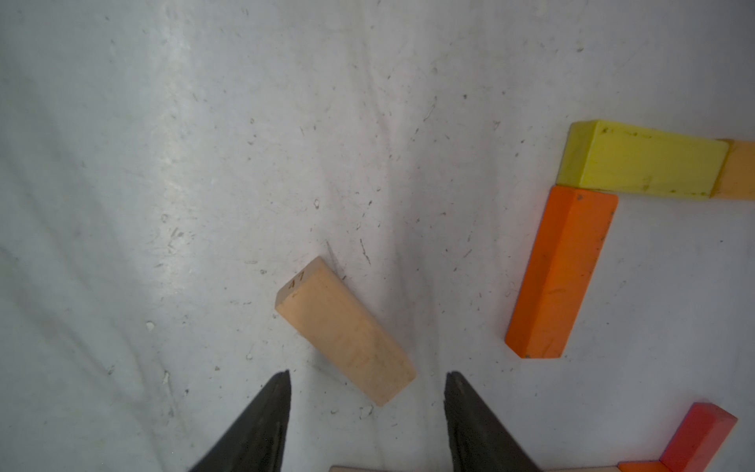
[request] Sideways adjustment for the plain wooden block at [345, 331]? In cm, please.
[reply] Left by 1.1 centimeters
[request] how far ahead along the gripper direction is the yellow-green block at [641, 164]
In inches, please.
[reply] 2.7 inches
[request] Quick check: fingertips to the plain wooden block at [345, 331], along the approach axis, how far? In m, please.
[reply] 0.025 meters
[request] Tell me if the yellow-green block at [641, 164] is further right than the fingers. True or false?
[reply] True
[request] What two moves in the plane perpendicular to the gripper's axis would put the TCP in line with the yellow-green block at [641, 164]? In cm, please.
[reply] Right by 13.4 centimeters; up by 5.9 centimeters
